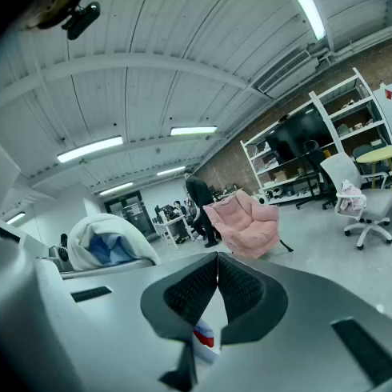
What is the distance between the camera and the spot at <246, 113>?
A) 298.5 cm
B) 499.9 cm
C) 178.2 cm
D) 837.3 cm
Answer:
A
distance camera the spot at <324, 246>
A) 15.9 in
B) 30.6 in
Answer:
B
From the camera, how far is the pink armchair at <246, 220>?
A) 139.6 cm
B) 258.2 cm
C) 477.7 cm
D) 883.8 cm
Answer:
A
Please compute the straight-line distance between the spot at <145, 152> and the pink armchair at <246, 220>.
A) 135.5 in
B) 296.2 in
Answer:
A
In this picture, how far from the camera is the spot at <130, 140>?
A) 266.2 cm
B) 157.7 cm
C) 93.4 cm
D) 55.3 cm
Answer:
A
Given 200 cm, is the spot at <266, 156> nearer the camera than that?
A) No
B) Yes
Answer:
A
